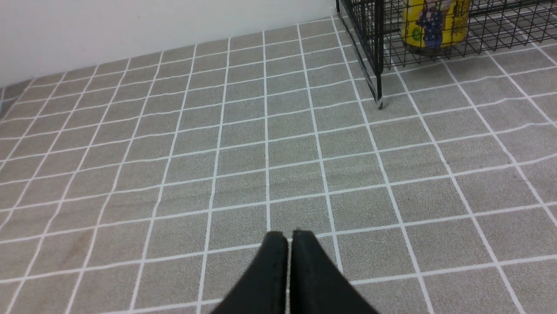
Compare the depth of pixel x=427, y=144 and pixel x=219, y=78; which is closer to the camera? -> Pixel x=427, y=144.
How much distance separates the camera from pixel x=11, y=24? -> 19.4 in.
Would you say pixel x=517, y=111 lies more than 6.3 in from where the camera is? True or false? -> True.
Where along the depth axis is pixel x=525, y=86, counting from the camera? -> 14.4 in.
